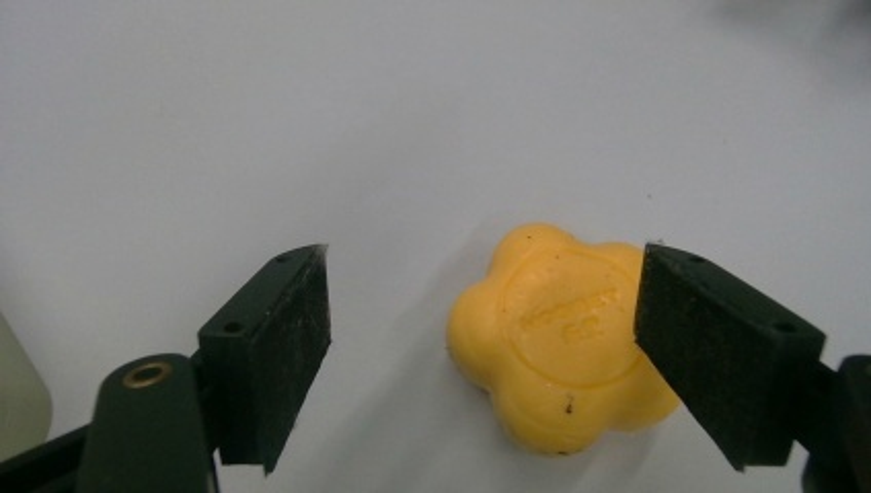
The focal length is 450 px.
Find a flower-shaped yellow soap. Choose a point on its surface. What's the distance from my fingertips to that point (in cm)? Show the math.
Where the fingertips would meet: pixel (473, 276), depth ≈ 11.4 cm
Flower-shaped yellow soap: pixel (543, 346), depth ≈ 11.6 cm
Forward = object depth - fingertip depth = 11.6 - 11.4 = 0.2 cm
Right of the fingertips ≈ 1.8 cm
Down from the fingertips ≈ 1.8 cm
Straight-line distance = √(forward² + right² + down²) = √(0.2² + 1.8² + 1.8²) = 2.6 cm
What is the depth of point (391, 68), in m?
0.217
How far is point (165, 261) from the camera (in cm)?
17.2
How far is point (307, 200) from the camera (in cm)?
18.2
